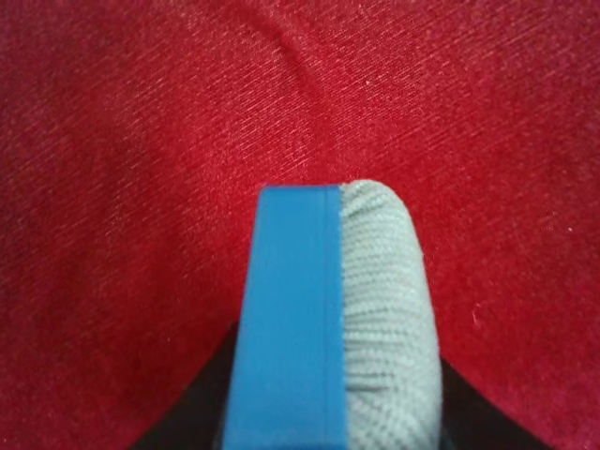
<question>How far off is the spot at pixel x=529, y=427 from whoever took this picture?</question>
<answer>Maybe 21.5 cm.</answer>
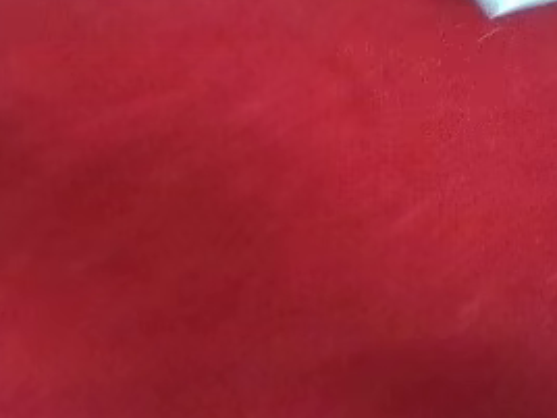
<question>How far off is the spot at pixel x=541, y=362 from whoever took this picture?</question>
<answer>Maybe 47.6 cm.</answer>
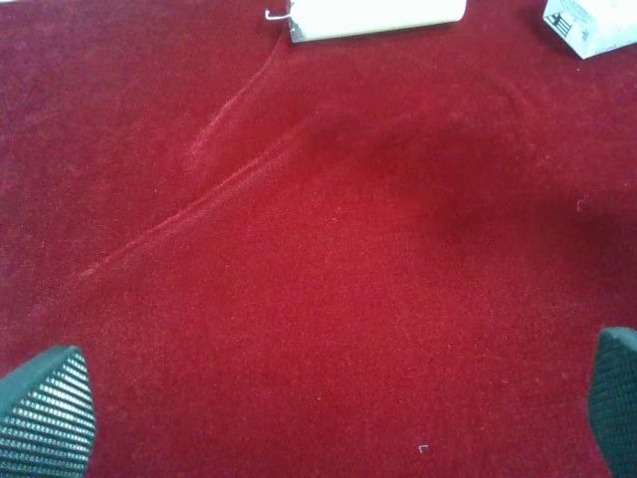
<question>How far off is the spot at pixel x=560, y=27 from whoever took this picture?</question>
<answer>Maybe 55.3 cm.</answer>
